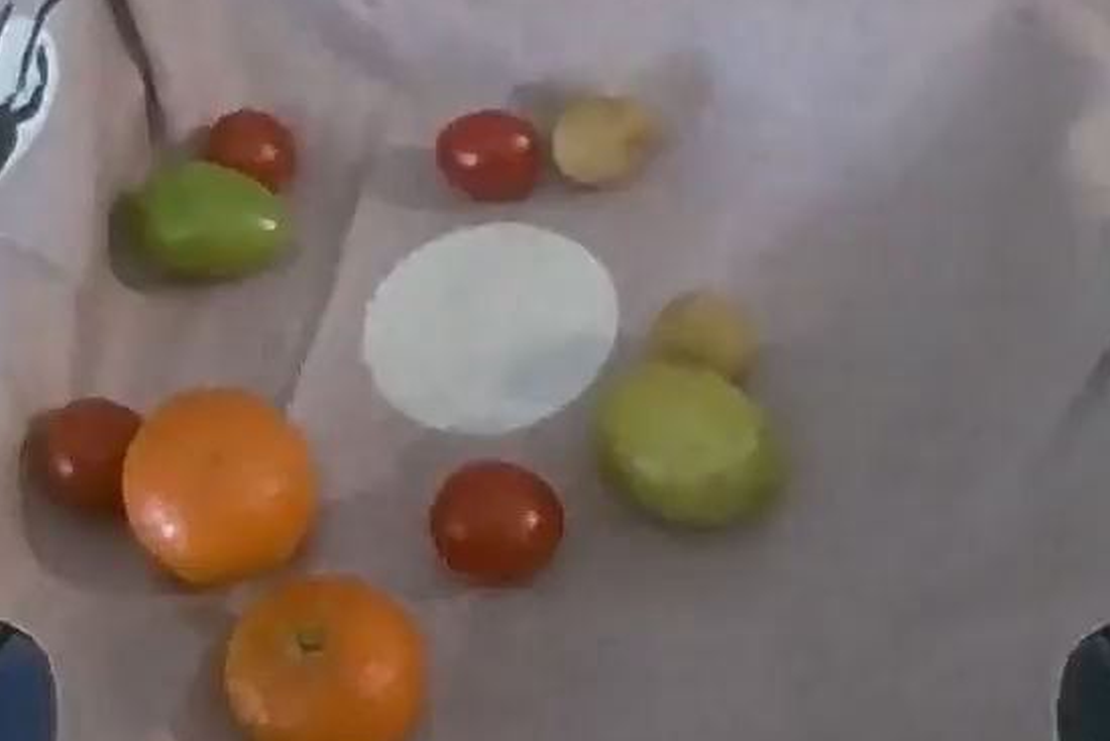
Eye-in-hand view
To keep the orange fruit near (223,479) from colliding with the green fruit near (683,435), which sideways direction in the image should it not be moved, left or right?
[A] right [B] left
A
To slide the green fruit near (683,435) until it touches the orange fruit near (223,479), which way, left or right, must the green fruit near (683,435) be pushed as seen in the image?
[A] left [B] right
A
